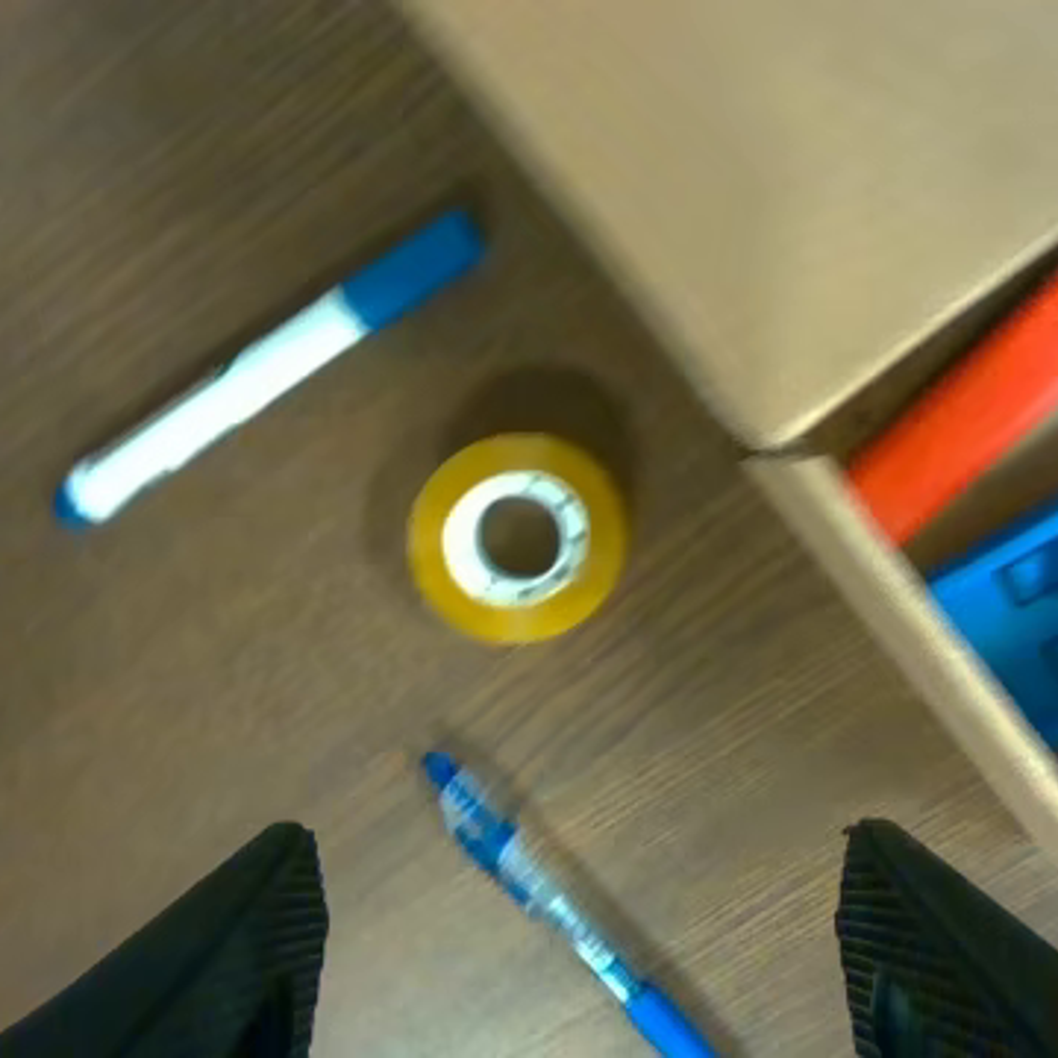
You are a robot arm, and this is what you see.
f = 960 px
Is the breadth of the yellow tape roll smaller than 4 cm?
no
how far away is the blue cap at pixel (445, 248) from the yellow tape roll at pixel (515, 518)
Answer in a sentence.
Measured point to point, the yellow tape roll at pixel (515, 518) and the blue cap at pixel (445, 248) are 7.4 cm apart.
